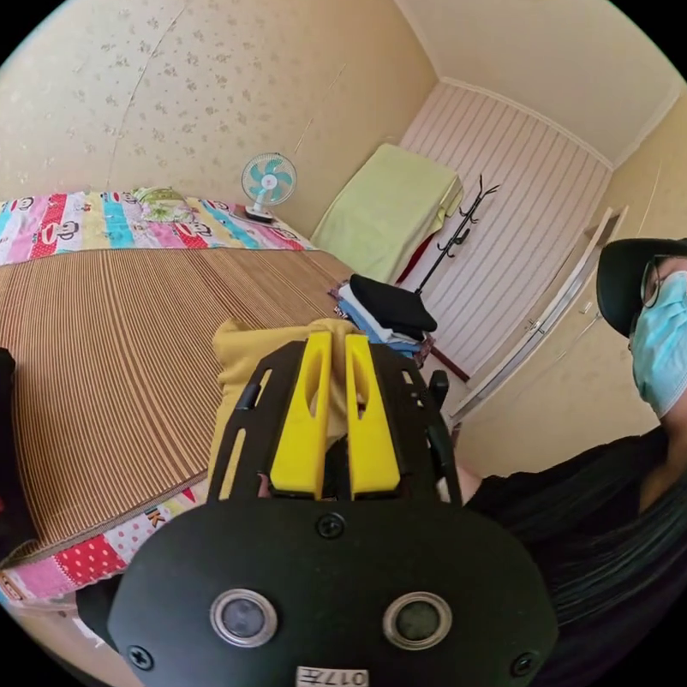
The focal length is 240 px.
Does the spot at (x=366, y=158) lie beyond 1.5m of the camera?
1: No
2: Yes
2: Yes
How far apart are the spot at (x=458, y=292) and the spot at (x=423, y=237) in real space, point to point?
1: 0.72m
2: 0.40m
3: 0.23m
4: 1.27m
1: 0.72m
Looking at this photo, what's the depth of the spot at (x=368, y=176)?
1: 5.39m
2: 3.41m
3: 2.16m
3: 2.16m
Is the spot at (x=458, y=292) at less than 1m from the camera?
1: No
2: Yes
1: No
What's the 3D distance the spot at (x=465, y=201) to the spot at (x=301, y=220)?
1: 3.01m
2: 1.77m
2: 1.77m
